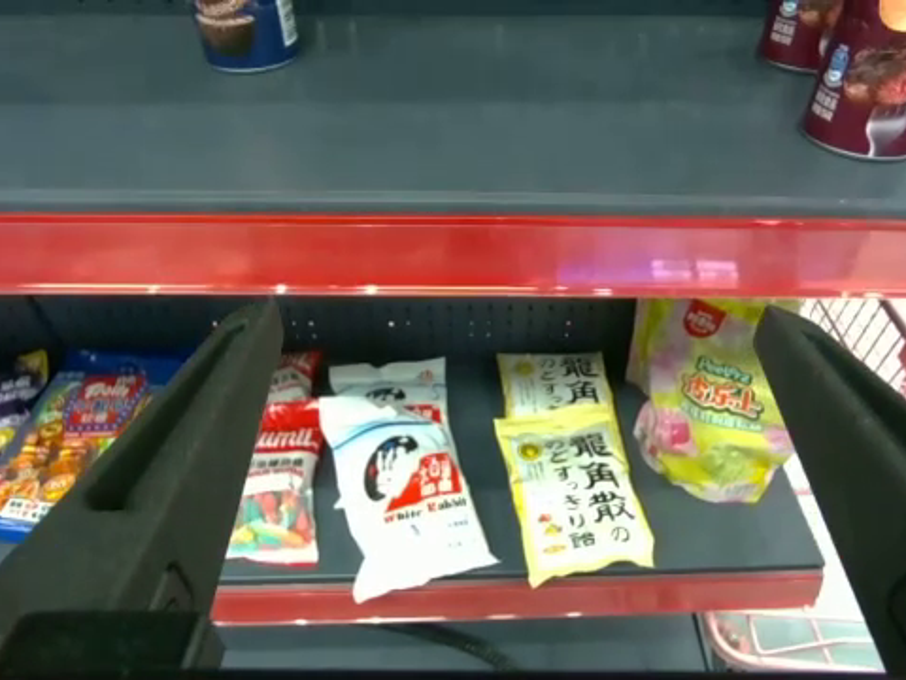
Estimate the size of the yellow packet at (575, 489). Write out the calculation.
True size ≈ 17.2 cm
Edge pixels: (558, 410), (593, 571)
Apparent size = √((593 - 558)² + (571 - 410)²) = 165 px
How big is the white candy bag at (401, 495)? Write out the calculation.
True size ≈ 17.6 cm
Edge pixels: (375, 402), (426, 582)
Apparent size = √((426 - 375)² + (582 - 402)²) = 187 px
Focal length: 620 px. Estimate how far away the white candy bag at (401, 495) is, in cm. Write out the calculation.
Depth = focal length · true size / apparent size = 620 · 17.6 / 187 = 58.4 cm
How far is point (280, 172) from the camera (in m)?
0.315
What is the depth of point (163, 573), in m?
0.078
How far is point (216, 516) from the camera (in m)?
0.095
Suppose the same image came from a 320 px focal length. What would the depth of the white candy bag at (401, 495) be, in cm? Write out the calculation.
Depth = focal length · true size / apparent size = 320 · 17.6 / 187 = 30.1 cm
